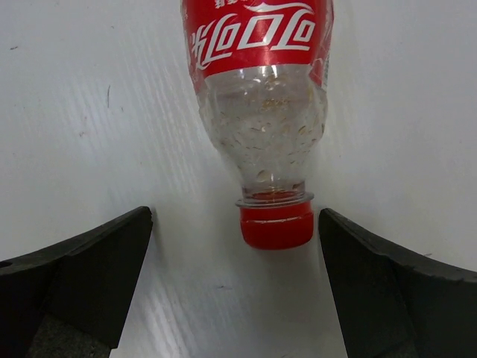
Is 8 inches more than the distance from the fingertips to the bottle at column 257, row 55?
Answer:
Yep.
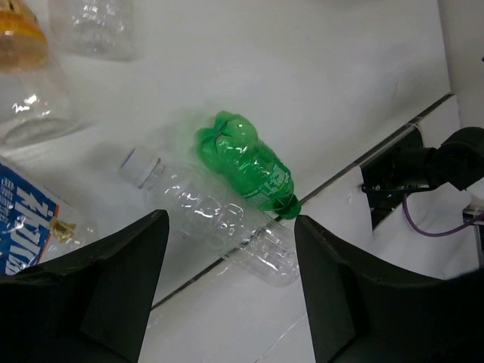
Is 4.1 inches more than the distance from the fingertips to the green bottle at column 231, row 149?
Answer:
Nope.
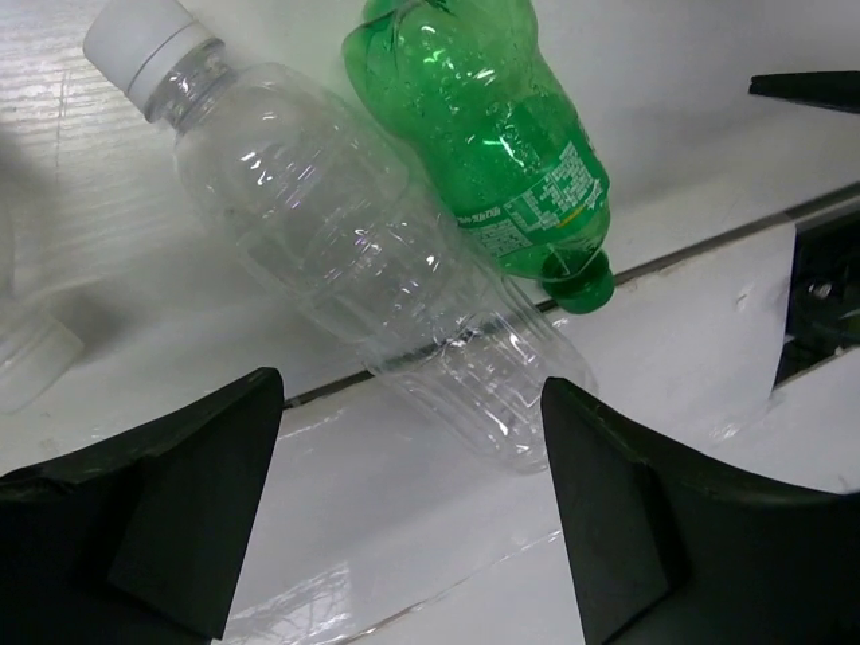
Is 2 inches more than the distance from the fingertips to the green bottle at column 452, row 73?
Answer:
Nope.
